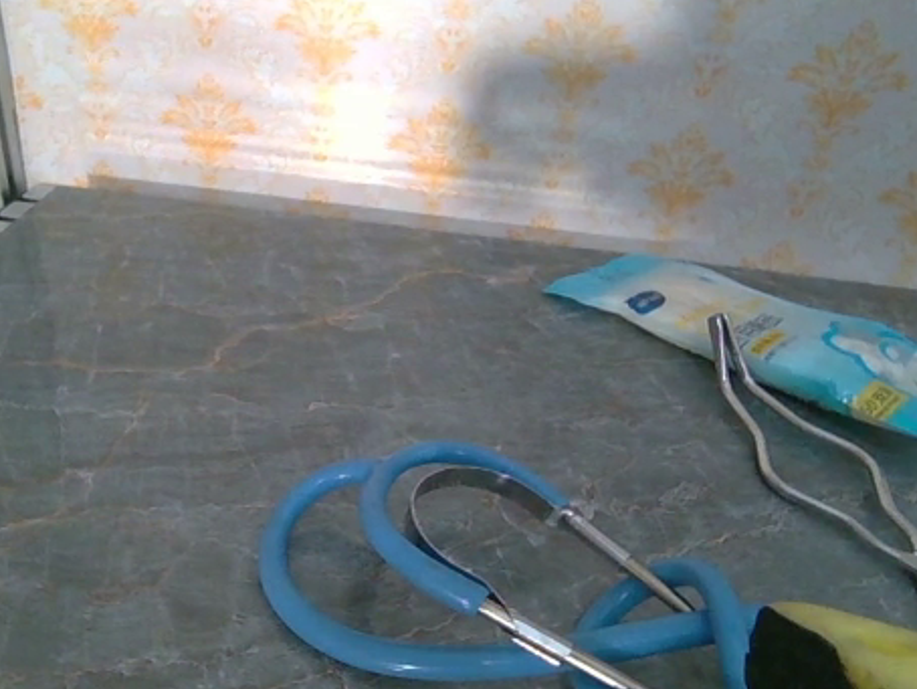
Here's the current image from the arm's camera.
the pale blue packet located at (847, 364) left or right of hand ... right
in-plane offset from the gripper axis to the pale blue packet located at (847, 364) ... right 209 mm, down 76 mm
